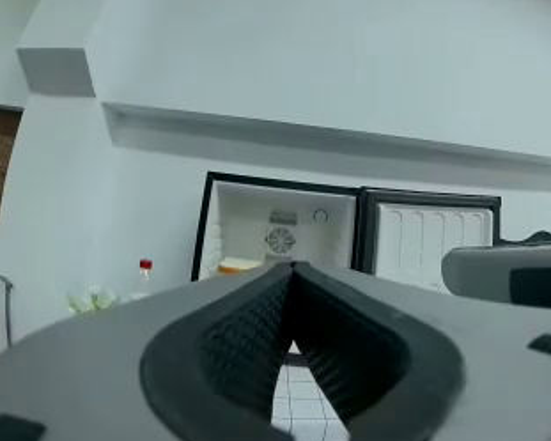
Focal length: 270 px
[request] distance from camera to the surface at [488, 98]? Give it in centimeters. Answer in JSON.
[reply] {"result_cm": 89.9}
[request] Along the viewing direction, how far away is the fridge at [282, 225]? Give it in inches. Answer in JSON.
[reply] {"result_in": 34.6}
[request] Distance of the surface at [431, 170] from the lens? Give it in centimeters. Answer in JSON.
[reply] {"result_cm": 105.3}
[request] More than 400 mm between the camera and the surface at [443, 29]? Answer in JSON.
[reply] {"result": true}
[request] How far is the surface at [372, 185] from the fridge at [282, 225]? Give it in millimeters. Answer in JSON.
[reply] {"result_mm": 439}
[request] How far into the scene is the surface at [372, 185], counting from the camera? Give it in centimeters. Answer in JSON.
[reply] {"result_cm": 105.1}
